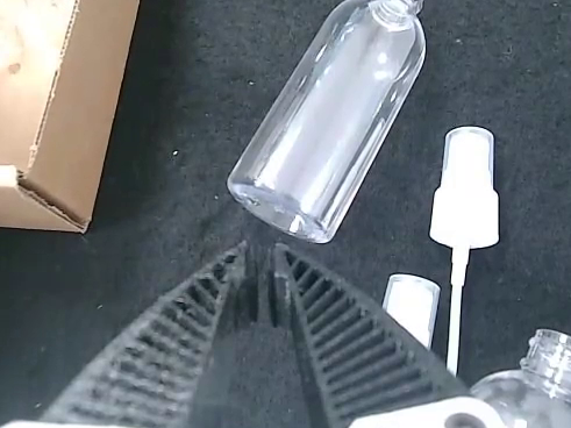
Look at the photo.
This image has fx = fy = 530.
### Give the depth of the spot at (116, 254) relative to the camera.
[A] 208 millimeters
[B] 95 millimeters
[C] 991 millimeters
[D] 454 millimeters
A

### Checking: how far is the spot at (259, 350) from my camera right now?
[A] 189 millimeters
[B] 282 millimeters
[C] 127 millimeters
A

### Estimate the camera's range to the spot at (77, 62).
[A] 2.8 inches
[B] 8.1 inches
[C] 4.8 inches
B

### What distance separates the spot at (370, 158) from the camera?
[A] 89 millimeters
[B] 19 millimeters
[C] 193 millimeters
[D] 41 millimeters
C

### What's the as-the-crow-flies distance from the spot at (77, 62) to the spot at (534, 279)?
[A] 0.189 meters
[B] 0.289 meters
A

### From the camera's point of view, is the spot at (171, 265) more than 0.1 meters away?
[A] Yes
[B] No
A

